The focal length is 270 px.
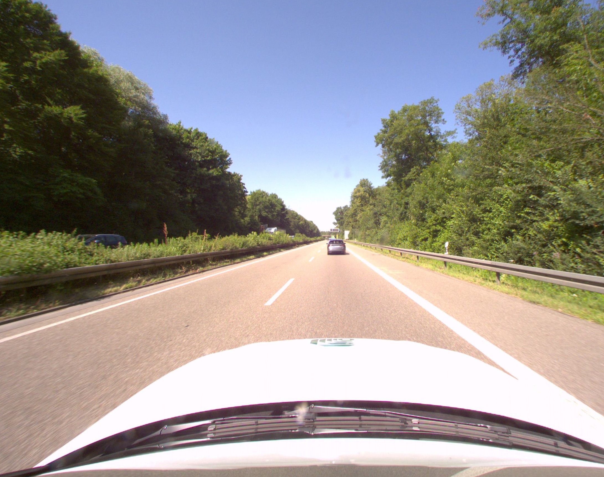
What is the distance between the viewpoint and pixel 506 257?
1006cm

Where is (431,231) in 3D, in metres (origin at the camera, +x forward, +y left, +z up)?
(18.04, -9.14, 0.47)

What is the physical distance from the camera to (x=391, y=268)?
41.9 ft

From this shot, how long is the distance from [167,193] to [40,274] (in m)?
41.2

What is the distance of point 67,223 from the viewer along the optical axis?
2644 cm

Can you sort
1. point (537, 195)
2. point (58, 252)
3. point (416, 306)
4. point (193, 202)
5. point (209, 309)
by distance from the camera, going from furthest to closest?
point (193, 202) > point (537, 195) > point (58, 252) > point (209, 309) > point (416, 306)

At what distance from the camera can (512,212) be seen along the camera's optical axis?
32.4 feet

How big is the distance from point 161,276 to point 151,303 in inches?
165

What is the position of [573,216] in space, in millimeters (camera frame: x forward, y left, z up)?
(6995, -7839, 619)

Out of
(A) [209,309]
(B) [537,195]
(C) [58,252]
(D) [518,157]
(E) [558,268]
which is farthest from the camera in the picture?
(B) [537,195]

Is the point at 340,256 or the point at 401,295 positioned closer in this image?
the point at 401,295

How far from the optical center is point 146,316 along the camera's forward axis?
5.77 metres

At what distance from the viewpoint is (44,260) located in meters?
6.77

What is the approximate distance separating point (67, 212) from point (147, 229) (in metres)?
12.6

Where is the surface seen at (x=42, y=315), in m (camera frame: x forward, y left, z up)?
(6.17, 5.31, -1.56)

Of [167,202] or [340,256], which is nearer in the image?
[340,256]

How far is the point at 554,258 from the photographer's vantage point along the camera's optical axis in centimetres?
748

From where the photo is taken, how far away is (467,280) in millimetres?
8780

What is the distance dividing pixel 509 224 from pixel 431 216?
9.99m

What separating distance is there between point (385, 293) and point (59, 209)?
32.2 m

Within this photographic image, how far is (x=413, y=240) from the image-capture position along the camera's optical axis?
71.9 ft

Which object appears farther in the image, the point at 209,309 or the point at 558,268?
the point at 558,268

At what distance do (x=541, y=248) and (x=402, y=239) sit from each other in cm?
1860
